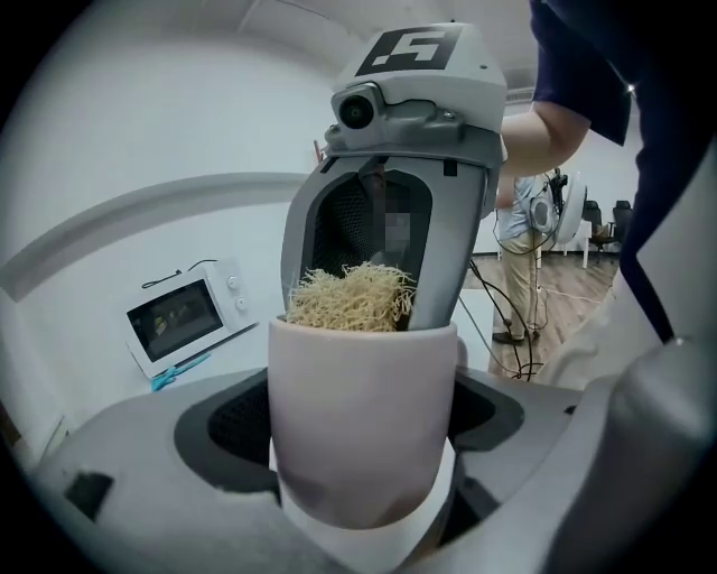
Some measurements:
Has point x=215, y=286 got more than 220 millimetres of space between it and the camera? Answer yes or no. yes
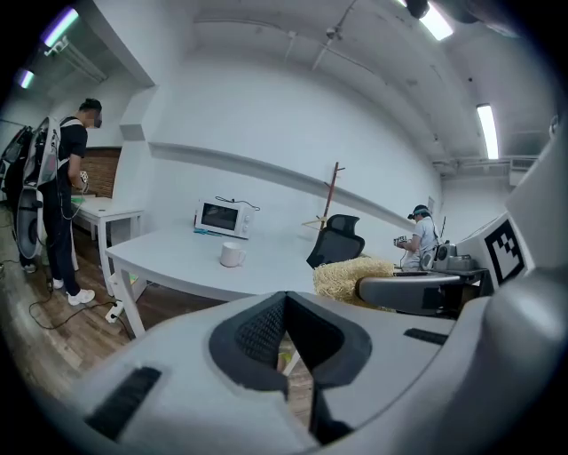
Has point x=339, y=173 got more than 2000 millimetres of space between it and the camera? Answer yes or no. no
